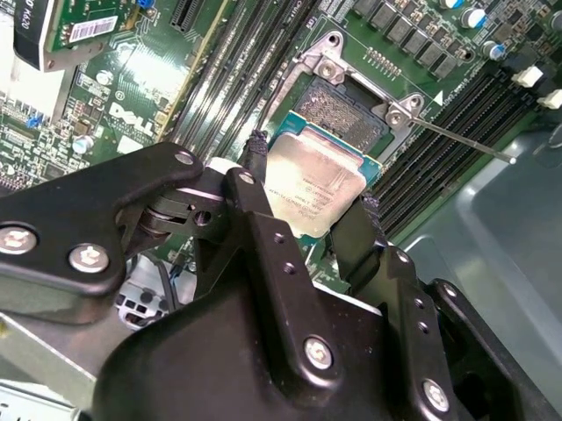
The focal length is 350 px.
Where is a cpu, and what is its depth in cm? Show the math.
Pixel: (313, 185)
Edge pixels: (267, 155), (349, 206)
Apparent size = √((349 − 267)² + (206 − 155)²) = 97 px
Real size ≈ 4.1 cm
Distance = focal length × real size / apparent size = 350 × 4.1 / 97 = 14.8 cm
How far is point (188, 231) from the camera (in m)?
0.105
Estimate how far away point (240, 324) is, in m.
0.067
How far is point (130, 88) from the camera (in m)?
0.191
